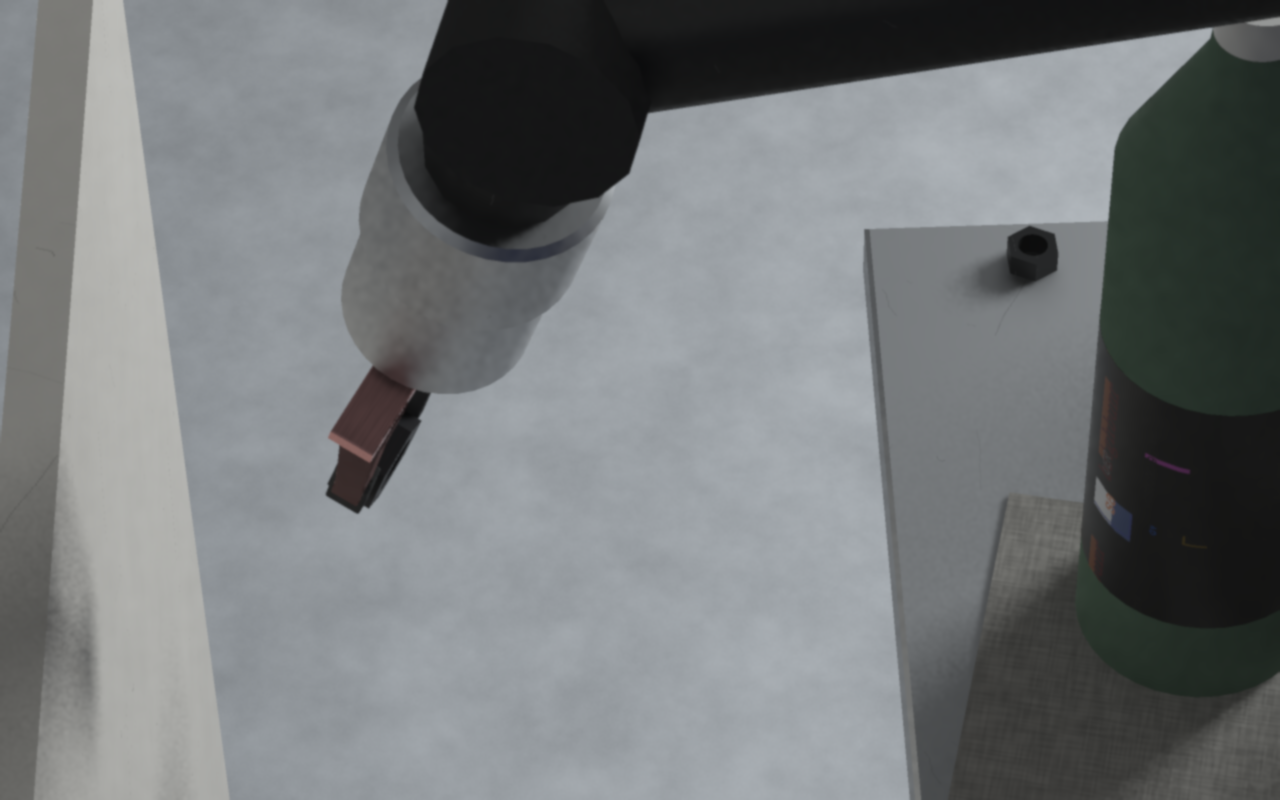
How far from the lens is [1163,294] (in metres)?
1.543

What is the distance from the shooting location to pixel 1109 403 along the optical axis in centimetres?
160.8

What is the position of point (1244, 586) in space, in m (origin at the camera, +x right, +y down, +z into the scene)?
(0.218, 0.067, 1.642)

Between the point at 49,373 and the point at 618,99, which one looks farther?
the point at 49,373

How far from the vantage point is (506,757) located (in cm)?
281.0

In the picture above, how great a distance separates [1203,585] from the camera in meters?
1.640

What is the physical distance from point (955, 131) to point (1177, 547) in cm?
156.7

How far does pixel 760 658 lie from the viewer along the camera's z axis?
286.0 centimetres

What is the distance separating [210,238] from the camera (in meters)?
3.117

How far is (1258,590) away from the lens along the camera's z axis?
5.403 feet

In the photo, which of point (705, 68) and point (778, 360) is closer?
point (705, 68)

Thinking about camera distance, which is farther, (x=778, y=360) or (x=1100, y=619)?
(x=778, y=360)

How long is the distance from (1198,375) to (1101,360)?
5.3 centimetres

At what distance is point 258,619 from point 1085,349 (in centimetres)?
116.8

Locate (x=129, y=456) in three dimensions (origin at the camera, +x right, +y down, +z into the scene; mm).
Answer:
(-194, 22, 1737)

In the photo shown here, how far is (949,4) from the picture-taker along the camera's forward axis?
1.290 m

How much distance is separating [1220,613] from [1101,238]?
0.246m

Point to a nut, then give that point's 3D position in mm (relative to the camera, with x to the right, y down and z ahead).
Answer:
[1032, 244], at (159, -63, 1843)
